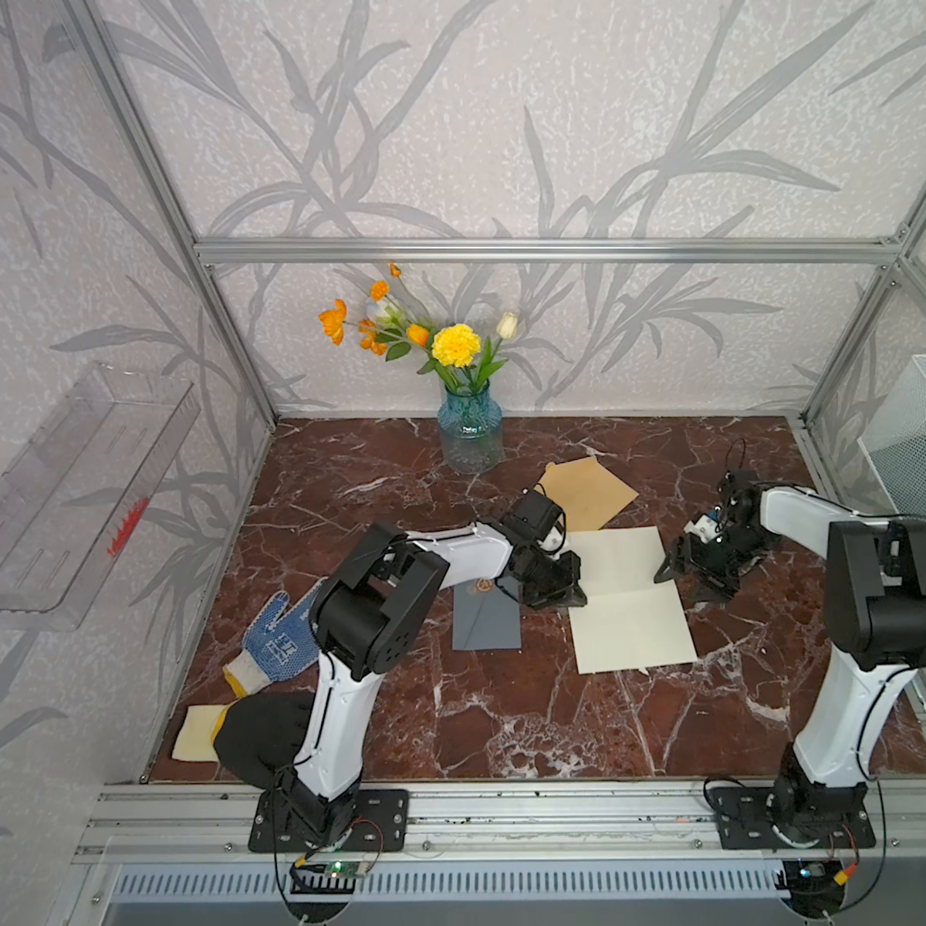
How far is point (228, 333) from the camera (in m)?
1.07
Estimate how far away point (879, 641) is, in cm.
52.9
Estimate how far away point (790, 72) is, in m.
0.79
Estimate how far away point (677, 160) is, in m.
0.88
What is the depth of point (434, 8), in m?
0.73
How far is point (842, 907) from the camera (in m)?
0.70
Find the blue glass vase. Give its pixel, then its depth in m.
(471, 424), 1.051 m
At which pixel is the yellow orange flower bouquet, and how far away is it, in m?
(388, 323), 1.030 m
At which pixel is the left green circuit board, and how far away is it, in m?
(355, 870), 0.709 m
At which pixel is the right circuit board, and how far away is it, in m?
(814, 890), 0.702 m
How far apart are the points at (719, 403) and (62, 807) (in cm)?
129.8
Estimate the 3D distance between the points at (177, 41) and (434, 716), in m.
0.99
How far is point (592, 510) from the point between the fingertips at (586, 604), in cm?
19.7
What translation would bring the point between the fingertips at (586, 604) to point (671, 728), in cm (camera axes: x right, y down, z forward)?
10.9, 15.2, -11.6
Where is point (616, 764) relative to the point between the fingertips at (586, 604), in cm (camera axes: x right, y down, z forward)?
2.3, 18.9, -14.5
